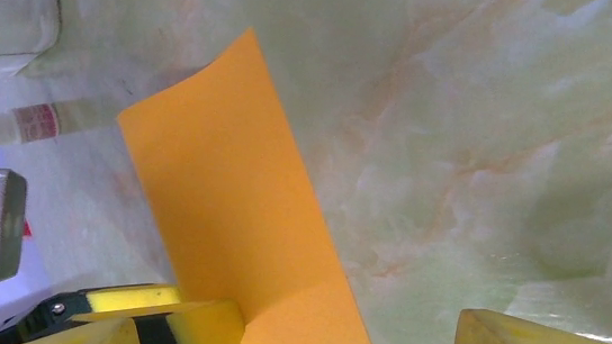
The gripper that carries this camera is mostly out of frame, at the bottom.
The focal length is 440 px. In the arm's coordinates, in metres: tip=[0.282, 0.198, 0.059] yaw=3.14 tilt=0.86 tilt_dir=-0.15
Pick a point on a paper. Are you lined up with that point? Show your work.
Paper: at (212, 145)
Where the gripper would land, going straight down: (424, 256)
Gap right in the image ≈ -0.104 m
Gap up in the image ≈ 0.012 m
Image right, in the arm's axes = (cos(yaw), sin(yaw)) = (cos(3.14), sin(3.14)) = (-1.000, 0.002)
Image up, in the arm's axes = (-sin(yaw), cos(yaw)) = (-0.002, -1.000)
Move = gap right × image right + gap up × image up = -0.104 × (-1.000, 0.002) + 0.012 × (-0.002, -1.000) = (0.104, -0.012) m
New position = tip + move = (0.282, 0.198) + (0.104, -0.012) = (0.386, 0.186) m
Distance to move = √(0.104² + (-0.012)²) = 0.105 m
Lined up (within 0.02 m)? 0.105 ≥ 0.02, so no
